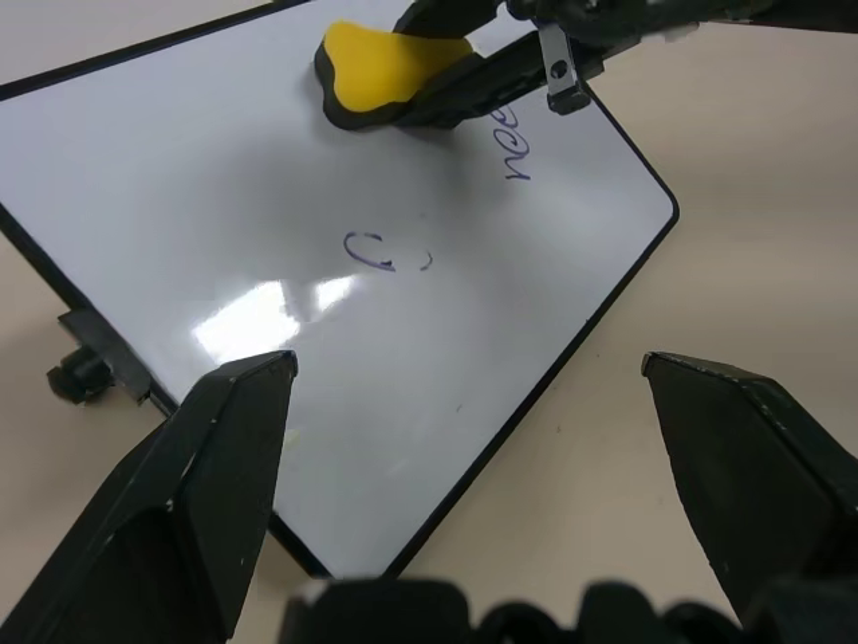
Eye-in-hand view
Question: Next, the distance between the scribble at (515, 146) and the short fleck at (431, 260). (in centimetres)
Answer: 8.7 centimetres

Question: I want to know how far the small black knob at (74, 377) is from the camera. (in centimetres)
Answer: 14.2 centimetres

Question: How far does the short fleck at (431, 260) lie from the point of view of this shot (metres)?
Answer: 0.216 metres

